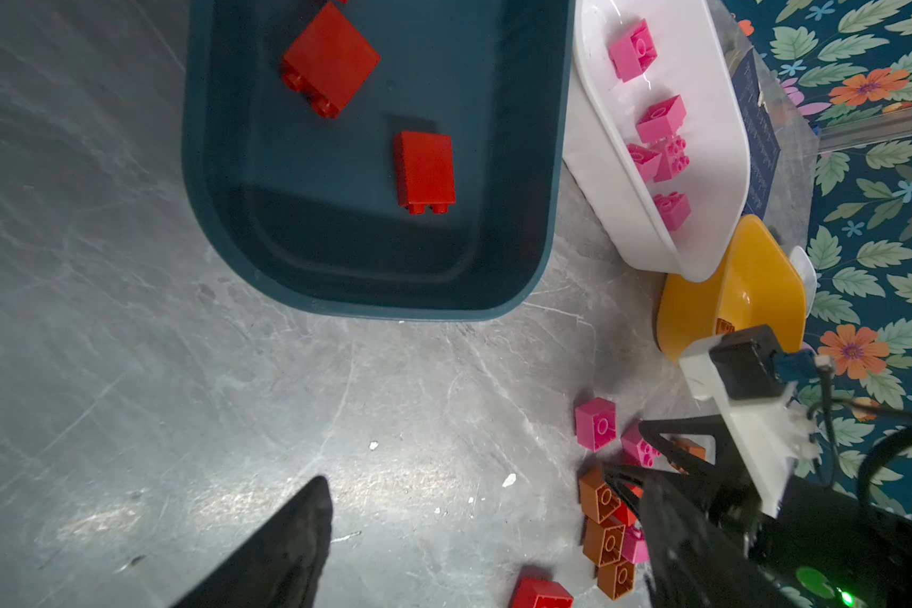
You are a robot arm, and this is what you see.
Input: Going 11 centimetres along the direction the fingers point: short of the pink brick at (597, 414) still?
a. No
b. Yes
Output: b. Yes
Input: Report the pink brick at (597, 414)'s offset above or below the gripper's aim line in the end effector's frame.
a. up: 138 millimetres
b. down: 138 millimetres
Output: b. down: 138 millimetres
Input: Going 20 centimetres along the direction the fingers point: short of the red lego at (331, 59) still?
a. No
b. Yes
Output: a. No
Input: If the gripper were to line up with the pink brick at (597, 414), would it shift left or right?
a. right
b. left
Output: a. right
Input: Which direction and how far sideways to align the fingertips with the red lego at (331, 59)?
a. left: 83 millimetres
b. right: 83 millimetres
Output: a. left: 83 millimetres
